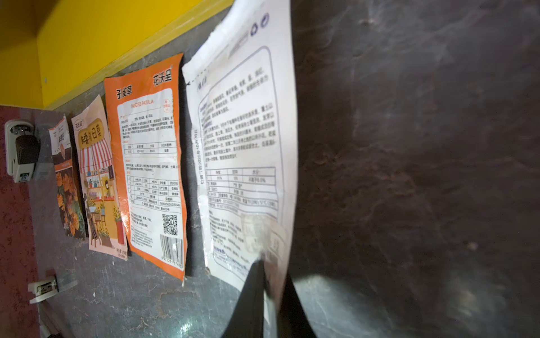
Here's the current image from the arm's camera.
Question: how far between the white seed bag at pixel (242, 140) and the spot at pixel (327, 53)
Answer in centimetres. Just the number.
Answer: 5.7

Question: I'm wondering how far the spot at pixel (259, 100) is from the spot at pixel (69, 17). Answer in centimetres. Just the number.
Answer: 30.1

Question: Which of these two is further from the camera: the white seed bag at pixel (242, 140), the spot at pixel (217, 180)?
Answer: spot at pixel (217, 180)

Question: quick q: the spot at pixel (341, 26) farther from cam than the spot at pixel (69, 17)? Answer yes or no.
Answer: No

